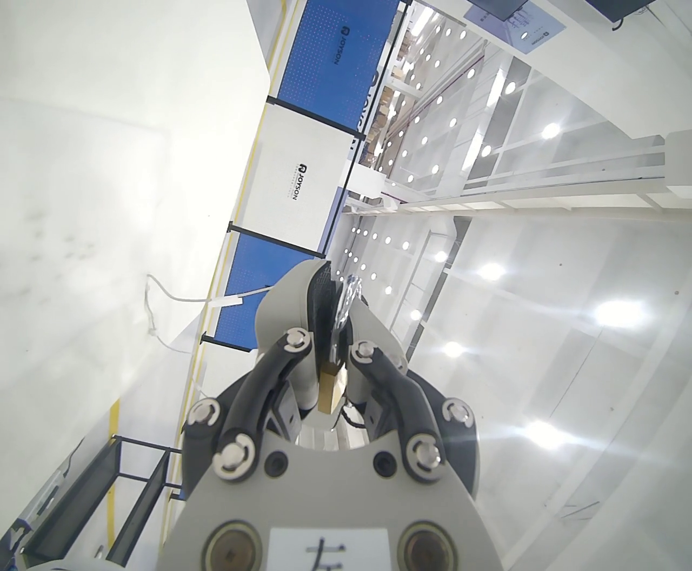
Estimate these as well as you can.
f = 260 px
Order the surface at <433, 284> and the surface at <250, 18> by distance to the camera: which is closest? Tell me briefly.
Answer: Should be the surface at <250, 18>.
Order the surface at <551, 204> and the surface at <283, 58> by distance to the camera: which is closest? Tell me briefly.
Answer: Should be the surface at <283, 58>.
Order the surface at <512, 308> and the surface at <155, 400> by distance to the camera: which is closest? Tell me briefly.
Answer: Should be the surface at <155, 400>.
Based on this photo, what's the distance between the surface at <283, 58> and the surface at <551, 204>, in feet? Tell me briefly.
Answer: ~21.4ft
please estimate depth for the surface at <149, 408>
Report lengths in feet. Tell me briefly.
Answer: Estimated at 8.2ft.
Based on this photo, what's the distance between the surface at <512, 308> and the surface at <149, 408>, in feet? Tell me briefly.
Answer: Around 24.3ft.
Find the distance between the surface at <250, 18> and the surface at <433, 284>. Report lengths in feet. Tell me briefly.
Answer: approx 29.6ft
